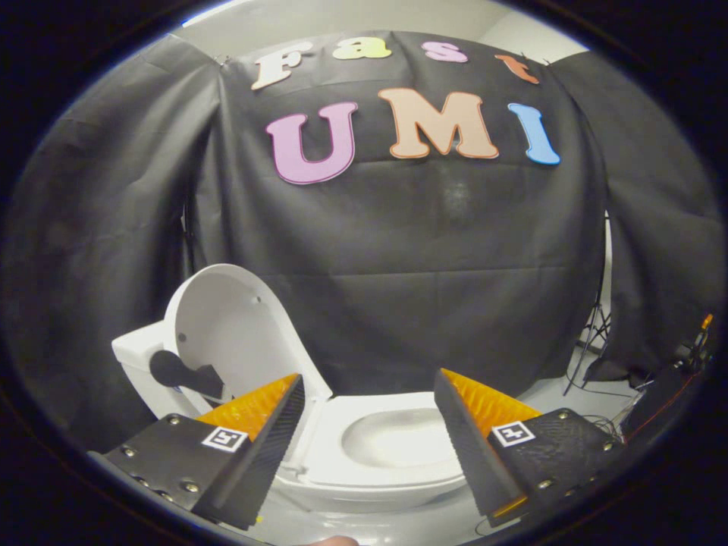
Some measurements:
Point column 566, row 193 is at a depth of 617mm.
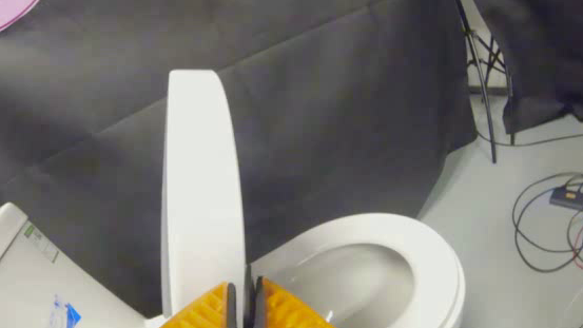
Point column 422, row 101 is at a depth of 875mm.
